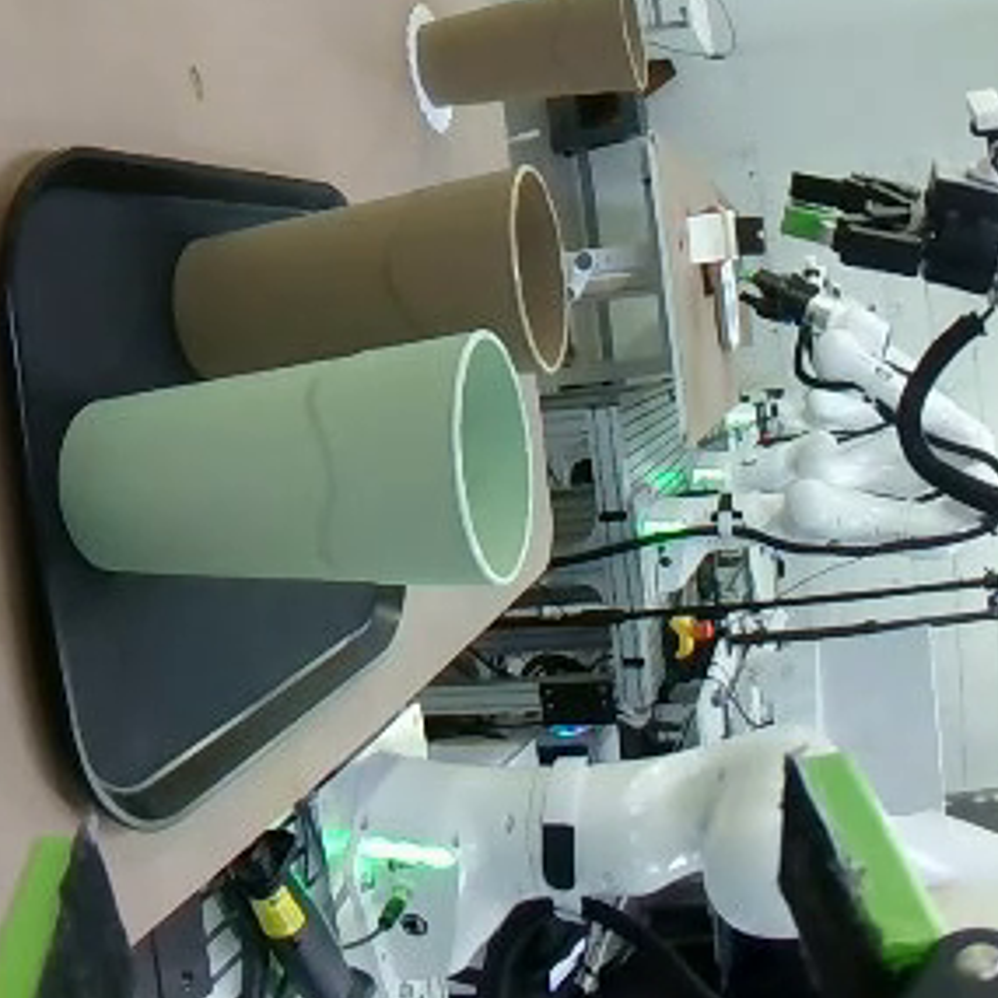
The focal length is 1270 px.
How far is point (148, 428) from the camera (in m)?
0.426
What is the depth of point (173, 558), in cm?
43.3
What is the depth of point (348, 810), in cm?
97.7
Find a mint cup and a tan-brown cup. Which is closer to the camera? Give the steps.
Mint cup: at (376, 467), depth ≈ 38.6 cm
Tan-brown cup: at (463, 257), depth ≈ 47.9 cm
Compare the depths: 38.6 < 47.9
Closer: mint cup
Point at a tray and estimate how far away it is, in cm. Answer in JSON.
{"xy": [176, 677], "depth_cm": 52.1}
